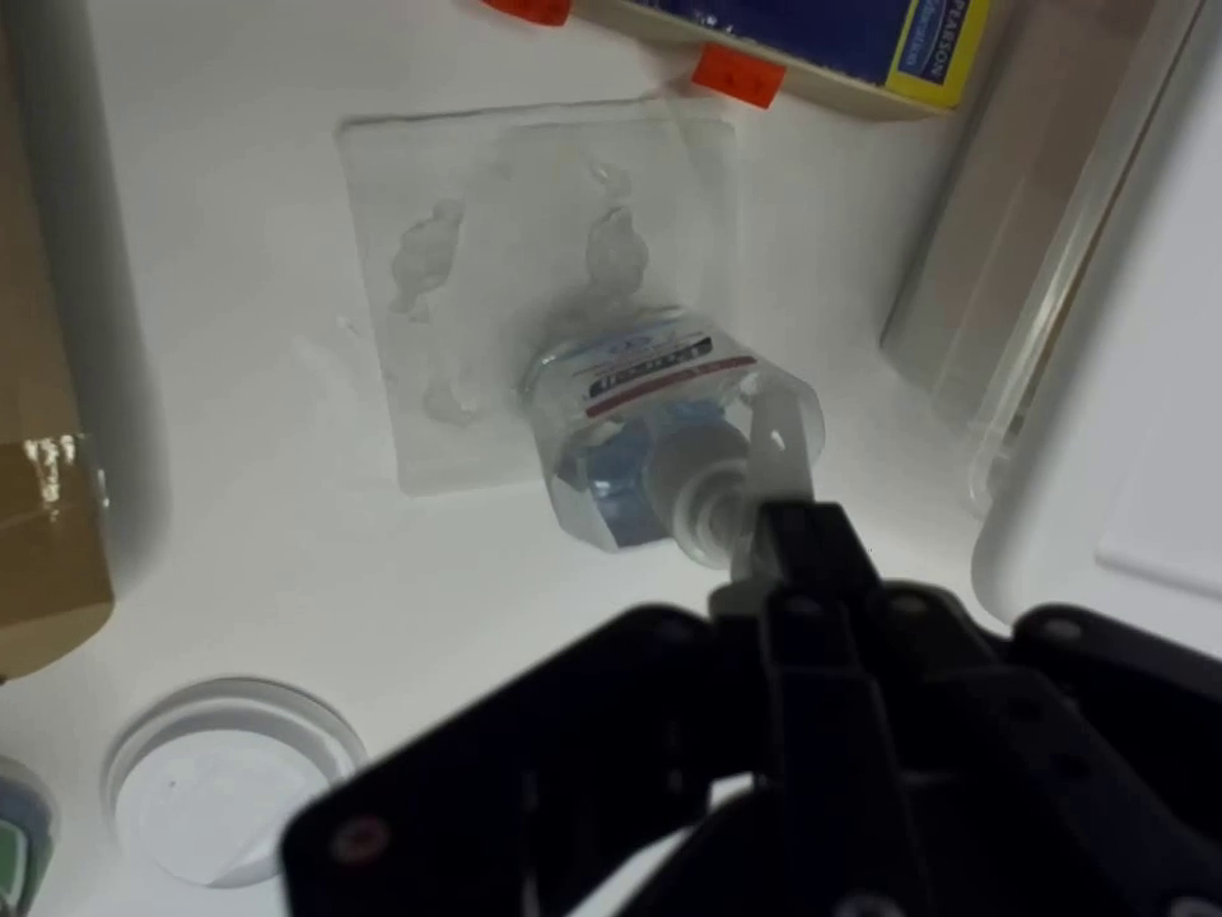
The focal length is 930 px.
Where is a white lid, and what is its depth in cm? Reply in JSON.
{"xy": [239, 749], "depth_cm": 34.0}
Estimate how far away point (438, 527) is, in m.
0.340
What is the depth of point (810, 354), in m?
0.343
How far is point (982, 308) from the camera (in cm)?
27.3
